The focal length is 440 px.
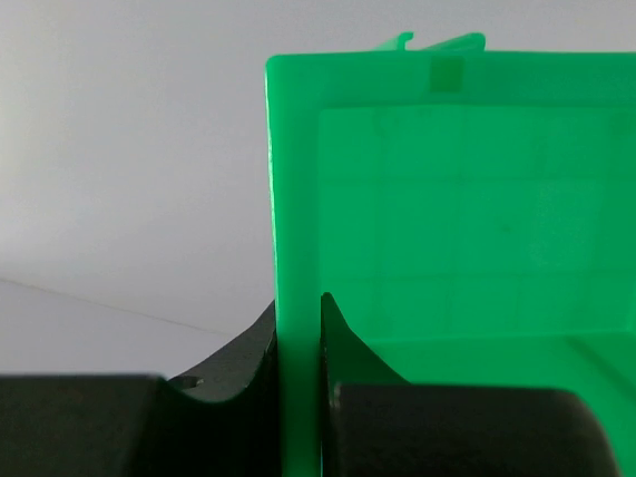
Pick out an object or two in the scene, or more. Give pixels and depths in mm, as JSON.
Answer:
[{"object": "green bin", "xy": [470, 198], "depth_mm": 197}]

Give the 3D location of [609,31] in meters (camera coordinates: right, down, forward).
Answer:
(0.245, -0.174, 0.362)

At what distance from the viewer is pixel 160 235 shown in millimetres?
600

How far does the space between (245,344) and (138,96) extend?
1.476ft

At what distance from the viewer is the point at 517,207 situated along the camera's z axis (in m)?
0.199

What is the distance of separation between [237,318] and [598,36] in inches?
22.45

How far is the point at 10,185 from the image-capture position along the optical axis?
0.583m

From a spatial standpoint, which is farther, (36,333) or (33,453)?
(36,333)

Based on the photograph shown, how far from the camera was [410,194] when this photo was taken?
196 mm

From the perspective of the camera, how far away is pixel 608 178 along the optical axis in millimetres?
194

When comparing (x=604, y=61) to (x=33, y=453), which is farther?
(x=604, y=61)

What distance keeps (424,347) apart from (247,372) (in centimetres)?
15.2

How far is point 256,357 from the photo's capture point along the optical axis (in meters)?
0.087

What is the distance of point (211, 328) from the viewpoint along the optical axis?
0.705m

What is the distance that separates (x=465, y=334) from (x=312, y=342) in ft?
0.473

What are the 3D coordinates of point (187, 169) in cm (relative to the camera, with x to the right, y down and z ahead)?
(-15.6, -8.2, 52.5)

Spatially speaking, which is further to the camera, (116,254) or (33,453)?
(116,254)

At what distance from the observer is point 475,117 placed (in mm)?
185
